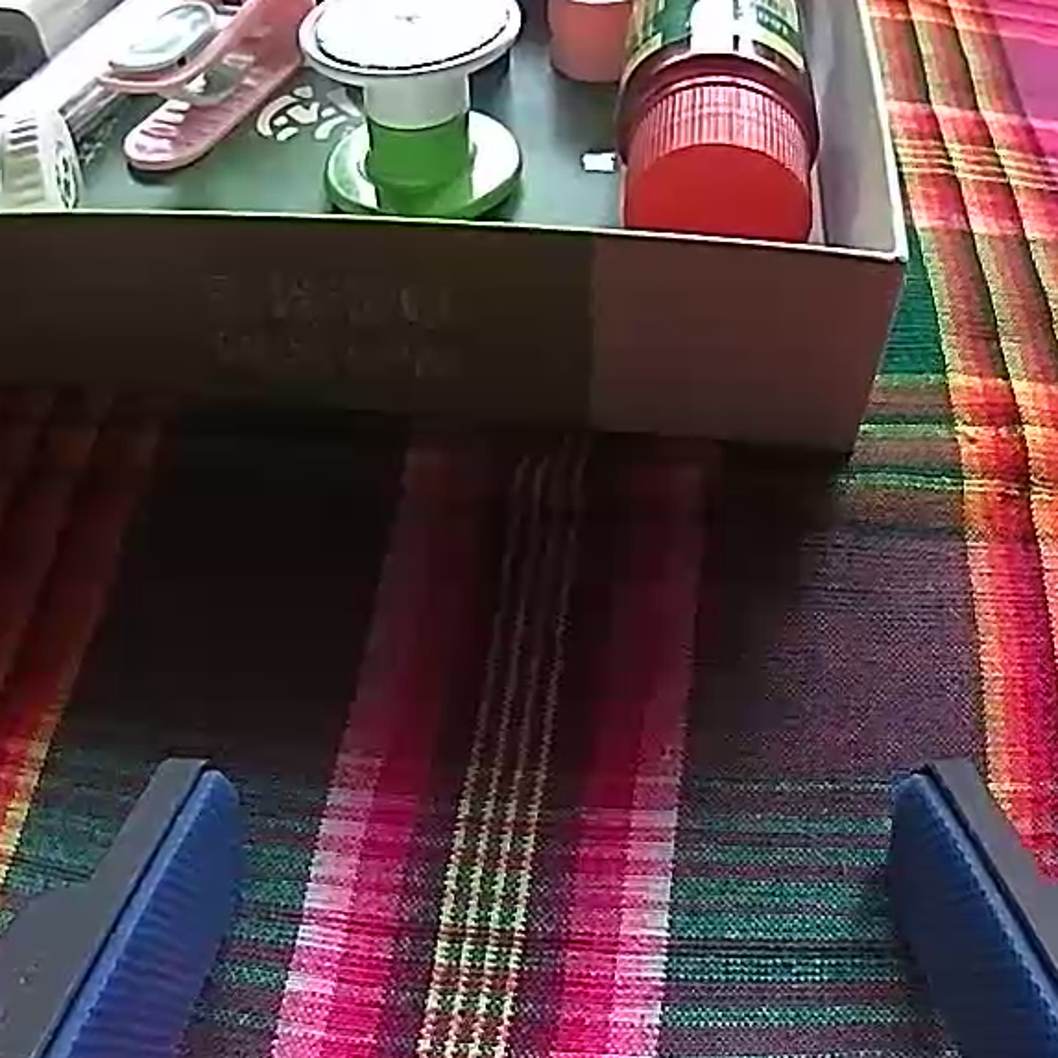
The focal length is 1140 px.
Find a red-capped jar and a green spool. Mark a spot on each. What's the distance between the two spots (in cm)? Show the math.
Red-capped jar: pixel (722, 126), depth ≈ 15.2 cm
Green spool: pixel (412, 108), depth ≈ 16.7 cm
Difference in the image plane ≈ 4.6 cm
Depth difference = 16.7 - 15.2 = 1.5 cm
Distance = √(difference in the image plane² + depth difference²) = √(4.6² + 1.5²) = 4.8 cm
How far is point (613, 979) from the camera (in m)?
0.112
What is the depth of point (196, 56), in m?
0.185
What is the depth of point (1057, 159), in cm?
20.0
